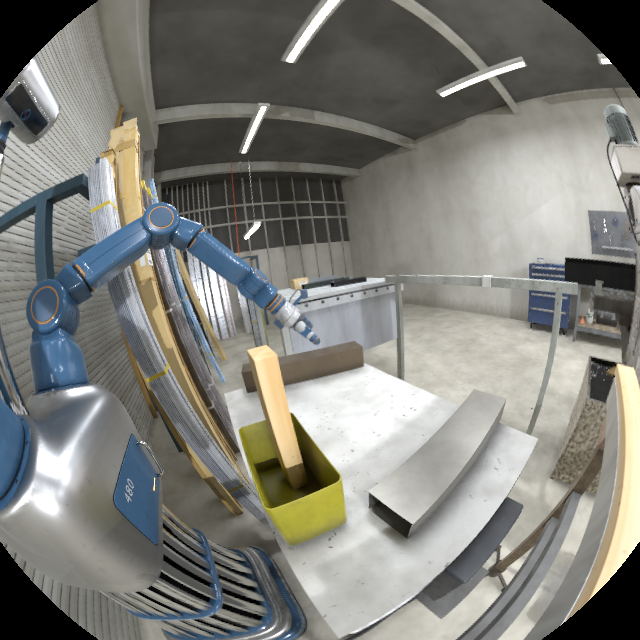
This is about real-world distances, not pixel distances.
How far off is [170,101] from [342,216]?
5411 mm

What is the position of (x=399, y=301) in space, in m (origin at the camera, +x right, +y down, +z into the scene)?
(0.557, -0.130, 1.577)

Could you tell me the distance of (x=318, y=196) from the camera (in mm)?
6031

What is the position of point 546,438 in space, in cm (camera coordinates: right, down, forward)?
(145.3, 76.0, 85.5)

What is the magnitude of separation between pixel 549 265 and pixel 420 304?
3079 mm

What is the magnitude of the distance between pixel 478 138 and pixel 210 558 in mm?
5321

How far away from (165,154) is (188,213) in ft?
5.84

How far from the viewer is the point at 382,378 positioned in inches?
27.14

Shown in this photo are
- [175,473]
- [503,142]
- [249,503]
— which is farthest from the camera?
[503,142]

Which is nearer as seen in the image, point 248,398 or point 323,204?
point 248,398

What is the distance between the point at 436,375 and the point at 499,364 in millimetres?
748

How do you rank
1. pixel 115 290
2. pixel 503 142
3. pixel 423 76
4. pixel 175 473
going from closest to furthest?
pixel 115 290
pixel 175 473
pixel 423 76
pixel 503 142

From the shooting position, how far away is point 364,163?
5029 millimetres

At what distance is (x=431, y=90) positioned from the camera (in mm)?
1960

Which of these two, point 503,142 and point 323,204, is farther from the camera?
point 323,204

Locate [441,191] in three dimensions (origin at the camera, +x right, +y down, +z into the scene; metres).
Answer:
(2.361, -2.497, 3.658)

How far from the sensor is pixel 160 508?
0.880 ft

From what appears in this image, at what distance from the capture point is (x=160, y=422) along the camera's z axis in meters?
1.71

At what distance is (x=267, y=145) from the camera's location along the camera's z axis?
3.59 m

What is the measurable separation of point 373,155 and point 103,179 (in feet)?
18.92

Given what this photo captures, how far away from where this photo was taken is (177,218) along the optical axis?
1.504 ft

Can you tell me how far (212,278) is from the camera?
4.25 m

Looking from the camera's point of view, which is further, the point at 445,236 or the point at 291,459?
the point at 445,236
